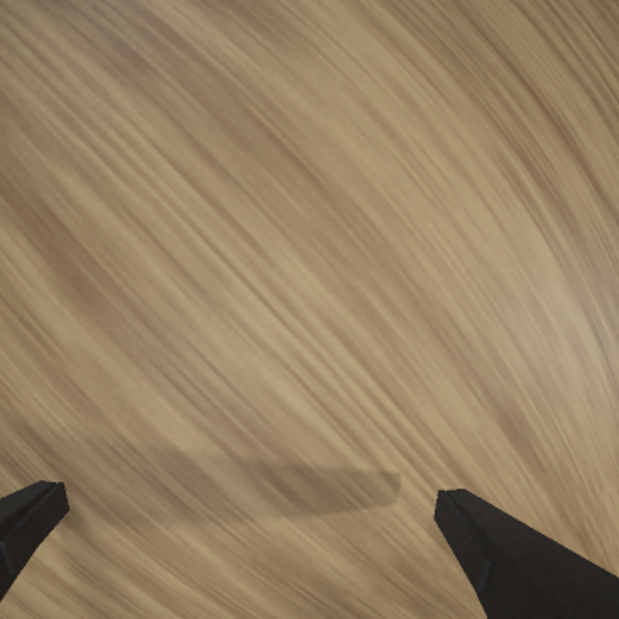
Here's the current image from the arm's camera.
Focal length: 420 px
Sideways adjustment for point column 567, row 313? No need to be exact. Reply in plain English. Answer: The TCP must translate sideways to align with point column 567, row 313, by 10 centimeters to the right.
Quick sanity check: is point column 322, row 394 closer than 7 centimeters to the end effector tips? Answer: yes
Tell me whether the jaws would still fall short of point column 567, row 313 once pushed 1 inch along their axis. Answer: no
